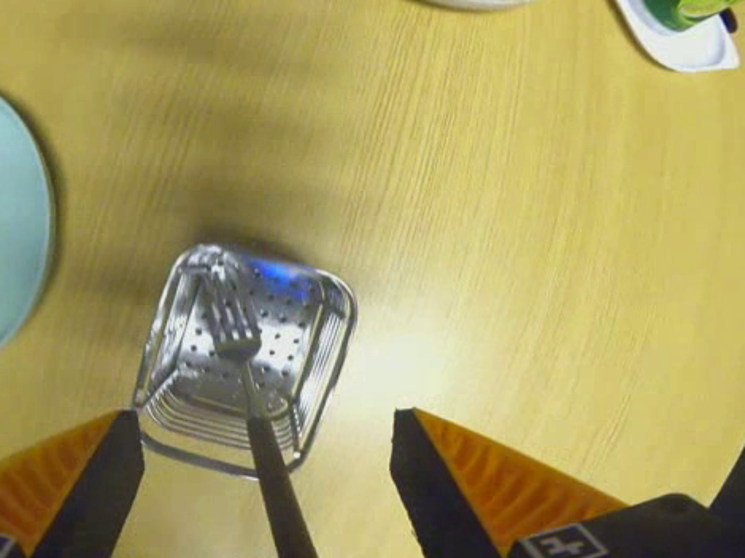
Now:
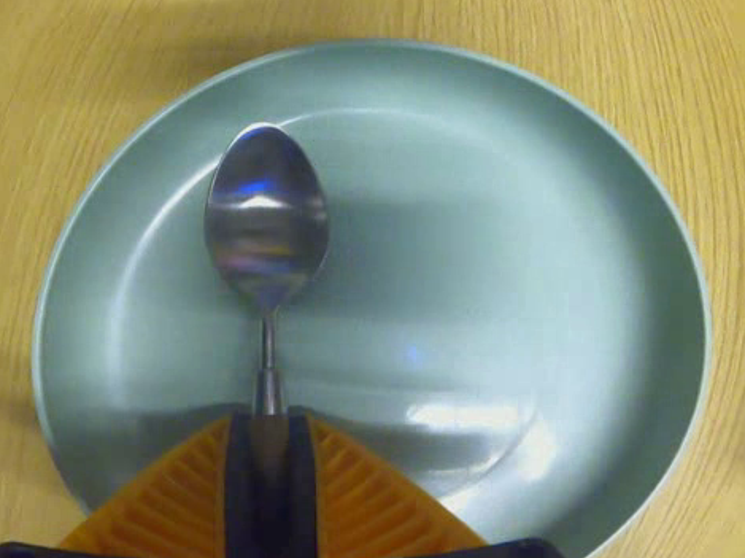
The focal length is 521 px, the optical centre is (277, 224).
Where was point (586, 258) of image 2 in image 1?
[21, 195]
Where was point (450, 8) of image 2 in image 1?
[21, 38]
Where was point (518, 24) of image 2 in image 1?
[53, 48]
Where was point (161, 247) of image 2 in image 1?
out of view
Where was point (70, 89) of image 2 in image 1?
out of view
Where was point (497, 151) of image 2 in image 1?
out of view
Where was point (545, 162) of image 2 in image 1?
[15, 141]
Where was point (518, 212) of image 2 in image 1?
out of view
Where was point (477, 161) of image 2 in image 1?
out of view
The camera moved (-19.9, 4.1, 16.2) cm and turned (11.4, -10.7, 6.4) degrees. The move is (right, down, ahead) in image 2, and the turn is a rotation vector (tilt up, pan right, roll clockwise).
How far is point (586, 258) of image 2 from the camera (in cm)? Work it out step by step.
Match in image 1: (21, 195)
Lens distortion: too large to triangulate
Depth by eye ≈ 14.9 cm
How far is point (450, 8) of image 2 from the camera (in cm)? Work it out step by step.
Match in image 1: (21, 38)
Lens distortion: too large to triangulate
Depth by eye ≈ 19.6 cm
